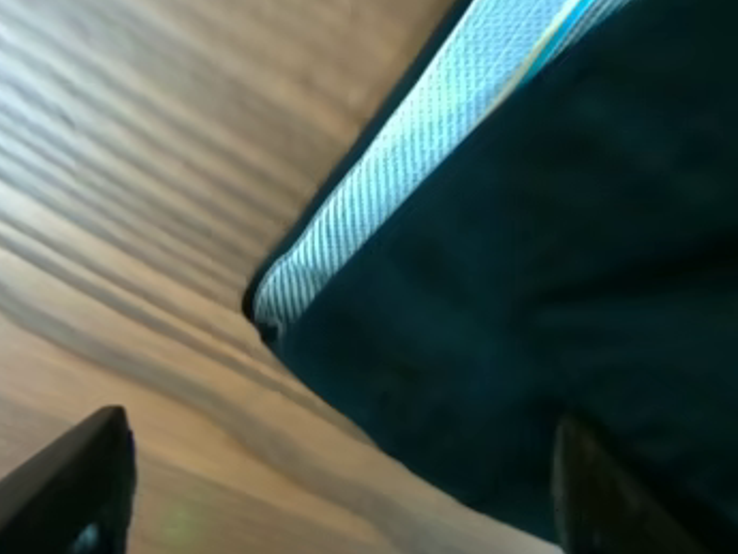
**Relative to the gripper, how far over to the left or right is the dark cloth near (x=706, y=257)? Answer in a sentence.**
Lining my fingers up with the dark cloth near (x=706, y=257) takes a sideways move of 9.1 centimeters to the right.

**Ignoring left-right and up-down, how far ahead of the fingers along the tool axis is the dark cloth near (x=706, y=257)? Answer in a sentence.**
The remaining forward travel before the fingers are even with the dark cloth near (x=706, y=257) is 7.9 centimeters.

